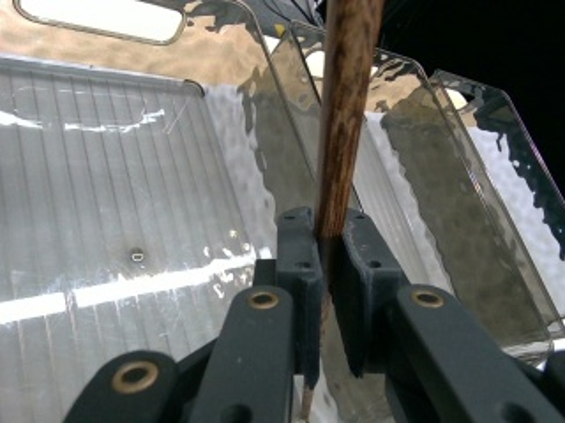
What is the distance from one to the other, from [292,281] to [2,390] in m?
0.154

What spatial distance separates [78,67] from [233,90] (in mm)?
97

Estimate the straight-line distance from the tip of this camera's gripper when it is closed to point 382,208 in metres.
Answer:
0.252

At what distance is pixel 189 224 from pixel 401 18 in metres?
1.446

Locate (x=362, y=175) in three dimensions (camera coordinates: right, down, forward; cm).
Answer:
(7.5, -3.4, 35.7)

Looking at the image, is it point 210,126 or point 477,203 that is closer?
point 210,126

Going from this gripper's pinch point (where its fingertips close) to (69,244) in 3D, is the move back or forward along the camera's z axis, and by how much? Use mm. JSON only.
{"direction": "forward", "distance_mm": 82}

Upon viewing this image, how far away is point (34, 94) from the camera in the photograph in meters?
0.219

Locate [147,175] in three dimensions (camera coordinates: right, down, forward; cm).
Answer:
(-8.3, -2.2, 23.8)

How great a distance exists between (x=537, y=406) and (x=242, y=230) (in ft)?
0.718

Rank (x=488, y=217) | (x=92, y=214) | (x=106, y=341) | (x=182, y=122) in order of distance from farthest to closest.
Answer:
(x=488, y=217), (x=182, y=122), (x=92, y=214), (x=106, y=341)

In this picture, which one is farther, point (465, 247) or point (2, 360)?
point (465, 247)

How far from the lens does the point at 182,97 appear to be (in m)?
0.278

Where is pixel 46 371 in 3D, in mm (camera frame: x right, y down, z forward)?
(-103, 70, 168)

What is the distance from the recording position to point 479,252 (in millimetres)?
321

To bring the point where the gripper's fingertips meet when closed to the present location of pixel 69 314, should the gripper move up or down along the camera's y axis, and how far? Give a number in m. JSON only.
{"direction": "down", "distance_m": 0.041}

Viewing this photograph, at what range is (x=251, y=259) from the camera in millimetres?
250

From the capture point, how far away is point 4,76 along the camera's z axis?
0.698 feet

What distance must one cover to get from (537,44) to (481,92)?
0.859 m

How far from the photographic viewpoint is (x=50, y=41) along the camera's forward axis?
0.730 feet

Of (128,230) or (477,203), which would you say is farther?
(477,203)

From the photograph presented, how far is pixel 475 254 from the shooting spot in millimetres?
323

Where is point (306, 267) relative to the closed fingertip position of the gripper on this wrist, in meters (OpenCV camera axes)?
(-0.007, 0.004, -0.032)

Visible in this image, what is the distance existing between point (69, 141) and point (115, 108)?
0.131 ft

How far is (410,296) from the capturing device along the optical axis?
70 millimetres

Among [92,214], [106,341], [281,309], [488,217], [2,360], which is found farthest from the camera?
[488,217]

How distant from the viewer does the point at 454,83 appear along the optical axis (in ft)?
1.303
